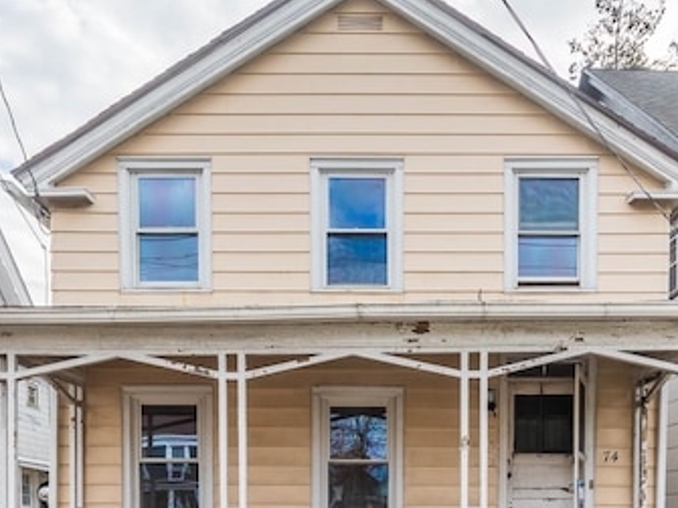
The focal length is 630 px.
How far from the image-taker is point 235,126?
677 centimetres

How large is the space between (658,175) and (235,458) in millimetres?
5147

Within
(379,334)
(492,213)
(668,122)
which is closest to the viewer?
(379,334)

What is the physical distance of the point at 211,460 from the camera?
20.9 ft

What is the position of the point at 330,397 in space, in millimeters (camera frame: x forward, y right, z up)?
(6326, -70, -1471)

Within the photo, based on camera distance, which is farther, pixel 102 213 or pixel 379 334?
pixel 102 213

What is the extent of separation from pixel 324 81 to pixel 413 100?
0.94 meters

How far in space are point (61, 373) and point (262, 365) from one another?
6.07ft

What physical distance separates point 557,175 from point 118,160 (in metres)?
4.51

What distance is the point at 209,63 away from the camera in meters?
6.71

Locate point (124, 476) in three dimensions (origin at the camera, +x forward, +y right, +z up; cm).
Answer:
(640, -214, -225)

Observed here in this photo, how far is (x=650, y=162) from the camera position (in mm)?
6153

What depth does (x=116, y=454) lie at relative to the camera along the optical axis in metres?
6.42

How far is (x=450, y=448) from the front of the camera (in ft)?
19.9

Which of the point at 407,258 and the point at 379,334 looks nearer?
the point at 379,334

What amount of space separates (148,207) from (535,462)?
4.78 m

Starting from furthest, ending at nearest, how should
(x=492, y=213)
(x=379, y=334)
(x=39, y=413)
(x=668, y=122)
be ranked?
(x=39, y=413) → (x=668, y=122) → (x=492, y=213) → (x=379, y=334)

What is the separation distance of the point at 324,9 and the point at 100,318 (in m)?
3.78

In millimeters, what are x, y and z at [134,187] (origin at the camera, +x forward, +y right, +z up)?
(6811, -2066, 659)

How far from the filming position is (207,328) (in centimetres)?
558

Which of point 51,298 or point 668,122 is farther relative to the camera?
point 668,122

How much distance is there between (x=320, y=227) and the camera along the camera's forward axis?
655 centimetres

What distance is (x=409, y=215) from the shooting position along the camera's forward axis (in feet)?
21.2
